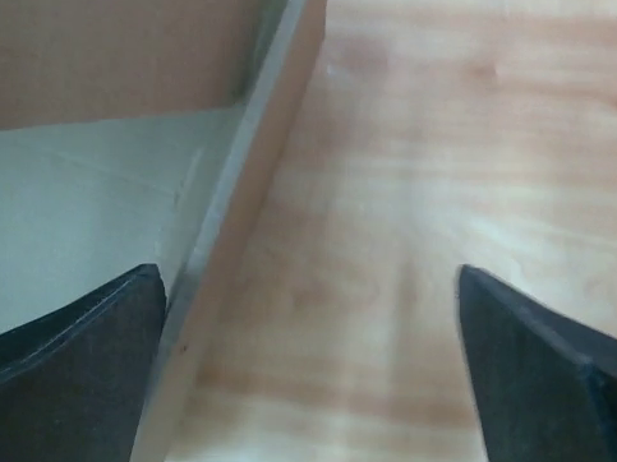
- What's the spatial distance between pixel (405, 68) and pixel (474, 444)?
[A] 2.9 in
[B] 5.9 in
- [B] 5.9 in
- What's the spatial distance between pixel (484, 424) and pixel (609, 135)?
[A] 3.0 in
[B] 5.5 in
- [B] 5.5 in
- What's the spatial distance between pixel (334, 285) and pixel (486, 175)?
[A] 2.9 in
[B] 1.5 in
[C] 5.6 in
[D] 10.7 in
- [A] 2.9 in
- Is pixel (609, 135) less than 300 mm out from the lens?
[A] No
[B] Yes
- [B] Yes
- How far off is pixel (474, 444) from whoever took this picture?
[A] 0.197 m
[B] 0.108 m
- [A] 0.197 m
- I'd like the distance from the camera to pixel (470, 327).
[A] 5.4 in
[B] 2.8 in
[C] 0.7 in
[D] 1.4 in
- [A] 5.4 in
